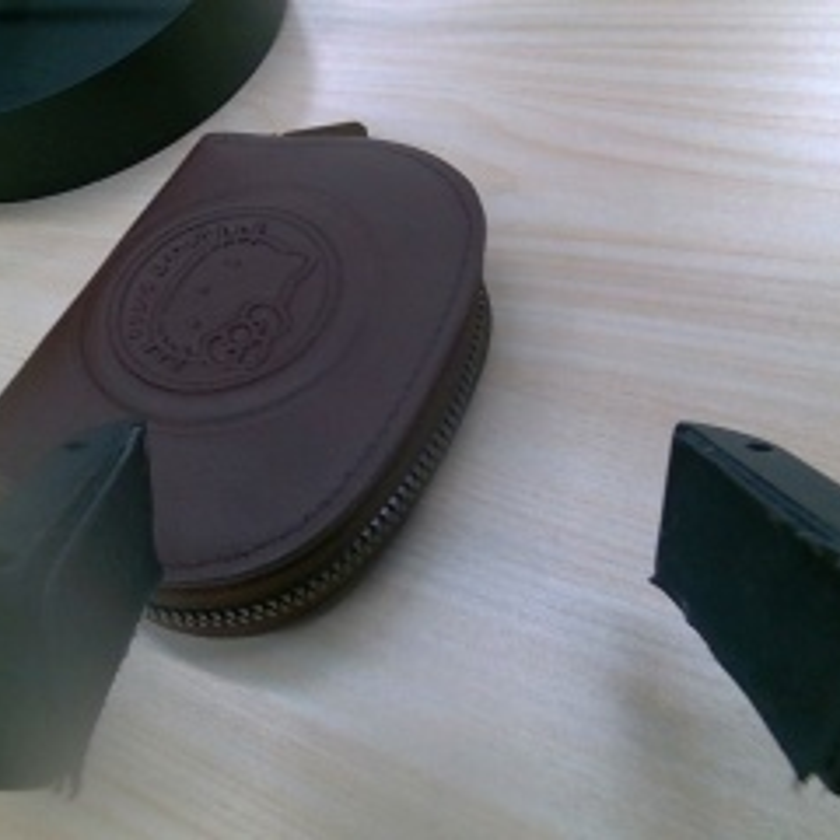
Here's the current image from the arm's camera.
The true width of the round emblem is five centimetres.
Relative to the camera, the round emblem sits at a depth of fifteen centimetres.
